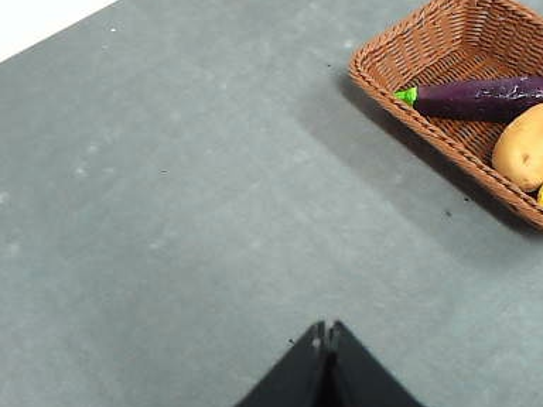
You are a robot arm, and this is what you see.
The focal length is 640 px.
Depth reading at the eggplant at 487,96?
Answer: The depth is 0.615 m.
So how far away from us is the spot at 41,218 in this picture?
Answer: Roughly 0.670 m.
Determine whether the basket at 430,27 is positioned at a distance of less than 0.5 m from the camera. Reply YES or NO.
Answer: NO
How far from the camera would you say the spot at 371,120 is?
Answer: Somewhere near 0.676 m.
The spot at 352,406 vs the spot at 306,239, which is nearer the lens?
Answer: Closer: the spot at 352,406
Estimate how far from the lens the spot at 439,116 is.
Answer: The camera is 0.653 m from the spot at 439,116.
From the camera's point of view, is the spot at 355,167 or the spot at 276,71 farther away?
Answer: The spot at 276,71 lies farther out.
